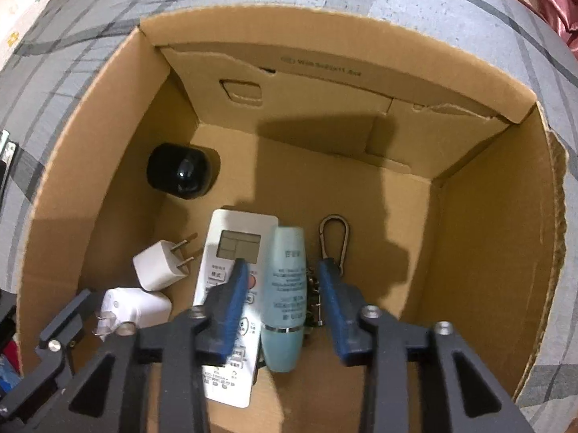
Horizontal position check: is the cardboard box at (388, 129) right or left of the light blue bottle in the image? Right
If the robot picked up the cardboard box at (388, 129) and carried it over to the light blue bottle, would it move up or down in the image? Down
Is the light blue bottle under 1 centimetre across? Nope
